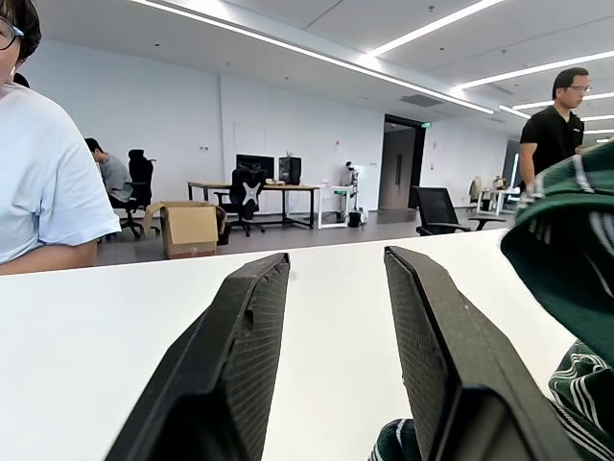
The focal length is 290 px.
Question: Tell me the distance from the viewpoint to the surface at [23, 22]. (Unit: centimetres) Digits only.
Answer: 63.4

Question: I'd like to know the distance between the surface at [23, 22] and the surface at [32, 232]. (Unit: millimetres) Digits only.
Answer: 482

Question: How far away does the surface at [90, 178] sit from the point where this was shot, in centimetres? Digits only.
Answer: 71.5

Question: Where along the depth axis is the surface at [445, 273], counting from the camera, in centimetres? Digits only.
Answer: 7.3

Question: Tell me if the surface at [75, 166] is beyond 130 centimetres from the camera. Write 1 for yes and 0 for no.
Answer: 0

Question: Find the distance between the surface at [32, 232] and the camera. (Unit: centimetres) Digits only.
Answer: 65.9

